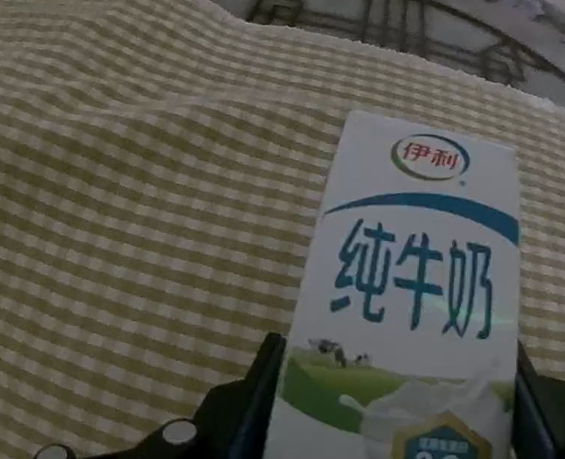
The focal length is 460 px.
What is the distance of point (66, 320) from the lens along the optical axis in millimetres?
166

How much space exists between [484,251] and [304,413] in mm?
56

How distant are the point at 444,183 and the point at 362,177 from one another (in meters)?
0.021

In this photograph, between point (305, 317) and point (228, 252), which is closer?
point (305, 317)

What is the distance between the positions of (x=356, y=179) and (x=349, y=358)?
0.044 m

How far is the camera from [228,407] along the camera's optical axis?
9.1 centimetres

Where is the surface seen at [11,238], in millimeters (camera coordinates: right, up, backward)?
(-124, -4, -180)

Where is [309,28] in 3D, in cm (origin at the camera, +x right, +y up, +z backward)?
(1.3, 13.2, -28.3)

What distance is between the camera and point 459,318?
0.306 feet

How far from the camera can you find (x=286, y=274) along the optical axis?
18.5cm

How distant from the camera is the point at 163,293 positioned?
6.93 inches

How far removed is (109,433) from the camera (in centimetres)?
14.6

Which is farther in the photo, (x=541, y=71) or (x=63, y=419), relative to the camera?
(x=541, y=71)

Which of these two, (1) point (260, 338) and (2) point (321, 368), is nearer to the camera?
(2) point (321, 368)

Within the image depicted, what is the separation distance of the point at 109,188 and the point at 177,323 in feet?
0.228

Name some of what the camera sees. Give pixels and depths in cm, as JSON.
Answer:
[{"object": "checked tablecloth", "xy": [60, 206], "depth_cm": 18.8}]

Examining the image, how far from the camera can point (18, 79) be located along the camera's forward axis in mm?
199

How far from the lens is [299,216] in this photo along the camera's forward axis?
7.87 inches
